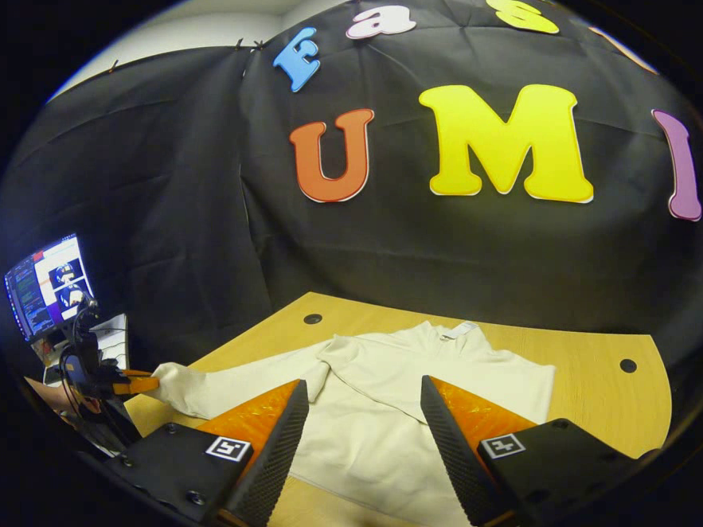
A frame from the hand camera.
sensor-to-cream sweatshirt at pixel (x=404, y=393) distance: 412 mm
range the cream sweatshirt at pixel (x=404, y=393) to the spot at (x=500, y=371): 209 mm
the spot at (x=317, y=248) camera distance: 880 mm
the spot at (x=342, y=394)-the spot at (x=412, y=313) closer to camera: The spot at (x=342, y=394)
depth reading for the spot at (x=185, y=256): 865 mm
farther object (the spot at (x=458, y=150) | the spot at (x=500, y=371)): The spot at (x=458, y=150)
